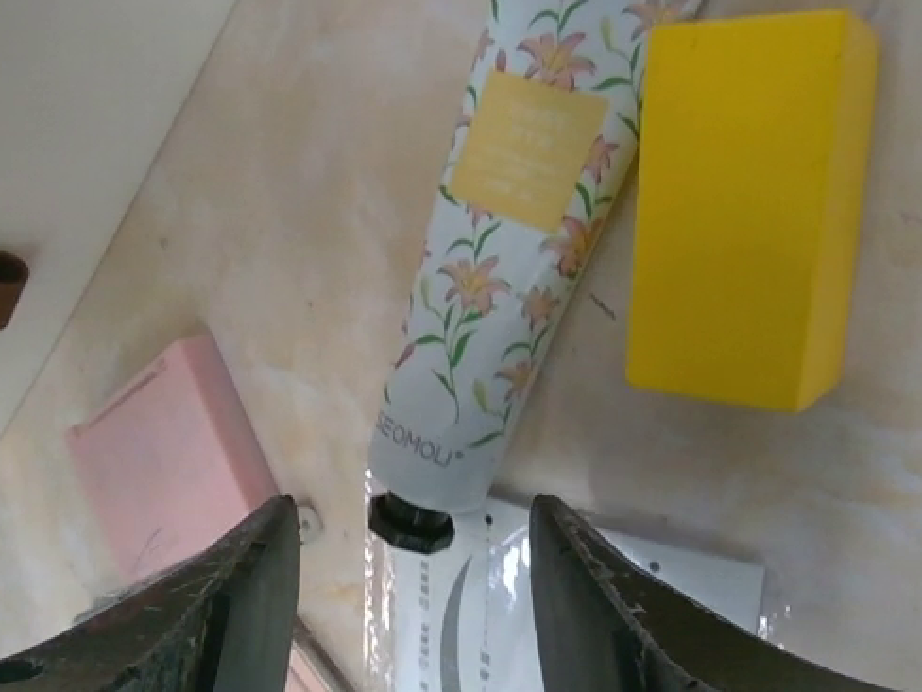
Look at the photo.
<question>To push the white floral tube toward the yellow block seen at (762,82), should I put my hand on the left or right side of the white floral tube, as seen from the camera?
Options: right | left</question>
<answer>left</answer>
<question>Reading the scene right to left like a line of text, which comes first, the yellow block seen at (762,82) or the white floral tube?
Options: the white floral tube | the yellow block</question>
<answer>the yellow block</answer>
